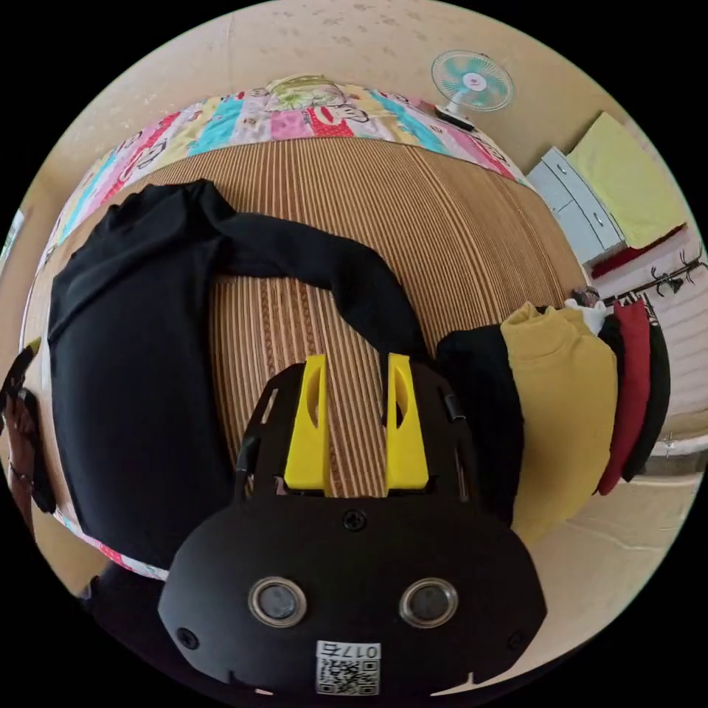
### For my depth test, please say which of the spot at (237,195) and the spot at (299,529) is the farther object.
The spot at (237,195).

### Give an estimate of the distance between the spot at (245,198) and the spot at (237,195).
About 2.6 cm.

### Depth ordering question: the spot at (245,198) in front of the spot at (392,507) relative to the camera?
No.

